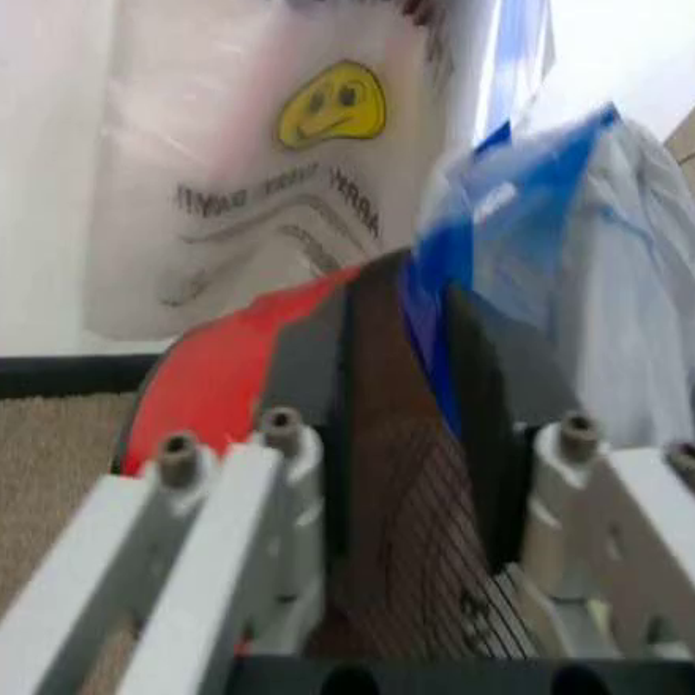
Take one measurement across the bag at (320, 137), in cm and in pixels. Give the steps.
Real size ~ 24.3 cm
Endpoints: (101, 137), (480, 137)
Size in the image = 480 - 101 = 379 px
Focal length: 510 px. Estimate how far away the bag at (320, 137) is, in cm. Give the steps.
Depth = focal length * real size / size in the image = 510 * 24.3 / 379 = 32.7 cm
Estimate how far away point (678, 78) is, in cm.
58.3
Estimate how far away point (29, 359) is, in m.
0.509
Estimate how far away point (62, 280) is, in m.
0.455
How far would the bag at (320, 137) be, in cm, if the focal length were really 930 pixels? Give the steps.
Depth = focal length * real size / size in the image = 930 * 24.3 / 379 = 59.6 cm
